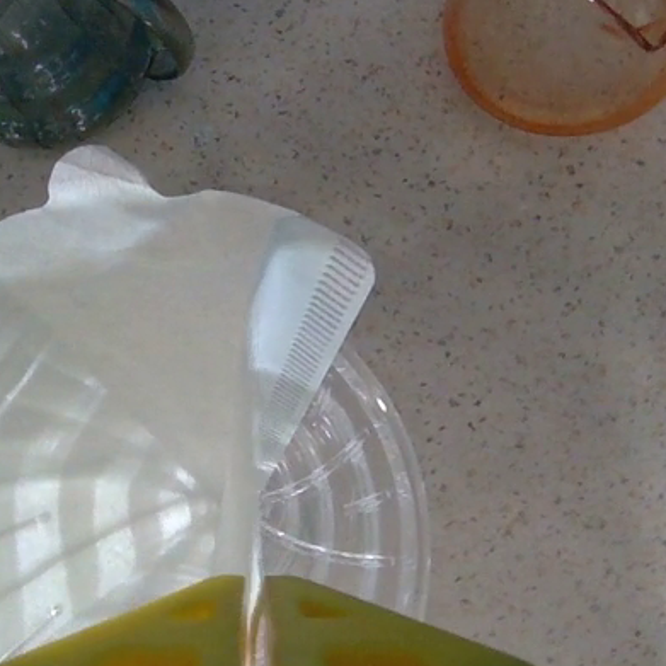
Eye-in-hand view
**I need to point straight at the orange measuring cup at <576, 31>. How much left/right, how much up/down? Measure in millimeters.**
144 millimeters right, then 74 millimeters up.

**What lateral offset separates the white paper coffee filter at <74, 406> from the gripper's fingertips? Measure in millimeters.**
41 millimeters left.

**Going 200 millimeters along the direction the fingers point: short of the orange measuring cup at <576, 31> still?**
Yes.

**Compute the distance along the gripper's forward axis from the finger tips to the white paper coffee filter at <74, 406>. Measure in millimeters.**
63 millimeters.

